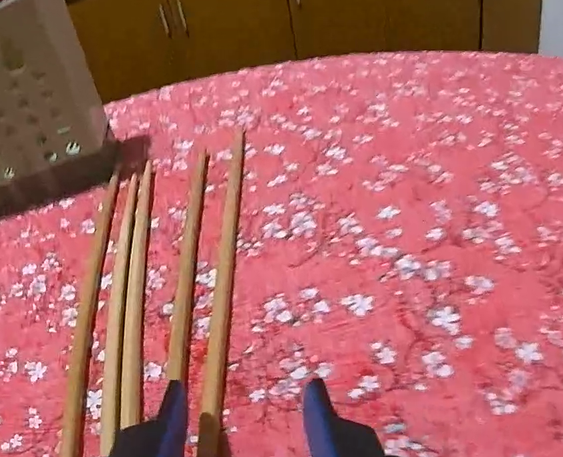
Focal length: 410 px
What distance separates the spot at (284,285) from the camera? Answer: about 0.178 m
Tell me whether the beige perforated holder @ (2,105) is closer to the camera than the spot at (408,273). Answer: no
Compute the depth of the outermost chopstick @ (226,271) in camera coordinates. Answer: about 0.185 m
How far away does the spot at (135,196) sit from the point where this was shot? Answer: about 0.245 m
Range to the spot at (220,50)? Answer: about 1.309 m
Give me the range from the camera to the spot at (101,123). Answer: about 0.269 m
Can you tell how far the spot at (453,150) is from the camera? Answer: about 0.250 m
